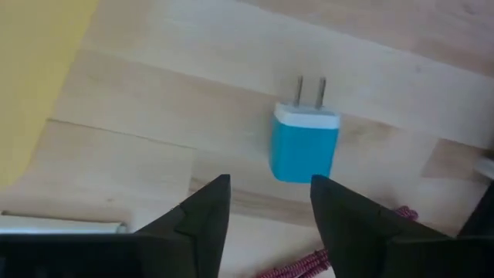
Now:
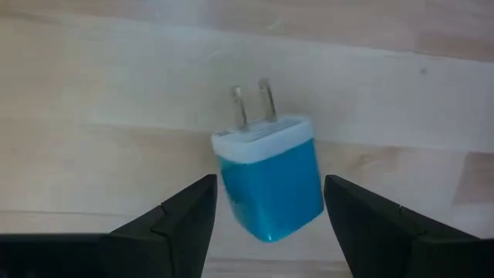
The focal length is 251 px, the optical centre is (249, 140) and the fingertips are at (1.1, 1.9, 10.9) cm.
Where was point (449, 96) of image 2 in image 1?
[434, 92]
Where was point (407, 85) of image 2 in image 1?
[404, 78]
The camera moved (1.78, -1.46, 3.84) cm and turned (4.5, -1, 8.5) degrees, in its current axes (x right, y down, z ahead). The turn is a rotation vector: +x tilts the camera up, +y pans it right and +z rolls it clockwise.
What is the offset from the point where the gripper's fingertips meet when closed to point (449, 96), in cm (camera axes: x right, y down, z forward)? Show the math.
In image 1: (434, 92)
Lens distortion: small
Without the rotation = (434, 92) rotated by (-4.5, 1, -8.5) degrees = (430, 85)
Shift in x = 430 - 449 = -19 px
Pixels from centre = 430 - 249 = 181 px
Depth = (focal length * move right - pixels from centre * move ahead) / shift = (251 * 1.78 - 181 * 3.84) / (-19) = (446.78 - 695.04) / (-19) = -248.26 / (-19) = 13.1 cm
Right of the camera ~ 10.6 cm
Down from the camera ~ -2.3 cm
Offset = (right, down, depth) - fingertips = (10.6, -2.3, 13.1) - (1.1, 1.9, 10.9) = (9.5, -4.2, 2.2) cm
If I closed now, would that point be between the fingertips? no
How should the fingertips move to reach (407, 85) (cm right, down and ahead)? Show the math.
In image 1: (404, 78)
Lens distortion: small
Without the rotation = (404, 78) rotated by (-4.5, 1, -8.5) degrees = (398, 76)
Shift in x = 398 - 407 = -9 px, too small to triangulate
Depth ~ 11.9 cm
Right of the camera = (x - centre x) * depth / focal length = (407 - 249) * 11.9 / 251 = 7.5 cm
Down from the camera = (y - centre y) * depth / focal length = (85 - 140) * 11.9 / 251 = -2.6 cm
Offset = (right, down, depth) - fingertips = (7.5, -2.6, 11.9) - (1.1, 1.9, 10.9) = (6.4, -4.5, 1.0) cm
If I closed now, would that point be between the fingertips? no
